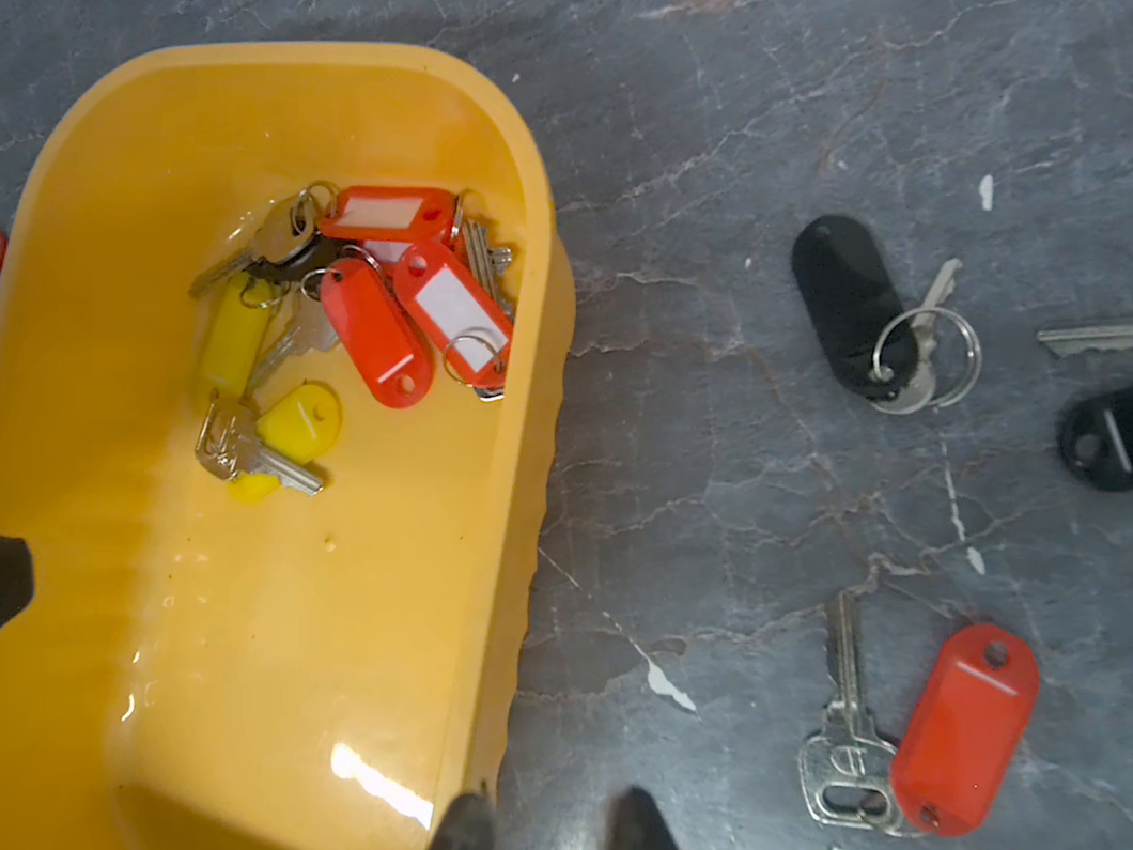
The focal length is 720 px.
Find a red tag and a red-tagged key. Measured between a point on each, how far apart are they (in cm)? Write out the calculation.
Red tag: at (981, 691), depth ≈ 17.5 cm
Red-tagged key: at (383, 343), depth ≈ 22.8 cm
Difference across the image ≈ 17.8 cm
Depth difference = 22.8 − 17.5 = 5.3 cm
Distance = √(difference across the image² + depth difference²) = √(17.8² + 5.3²) = 18.6 cm
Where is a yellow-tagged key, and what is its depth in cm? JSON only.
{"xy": [305, 423], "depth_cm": 24.1}
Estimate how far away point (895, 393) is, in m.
0.19
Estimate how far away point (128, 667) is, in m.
0.25
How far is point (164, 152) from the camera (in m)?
0.22
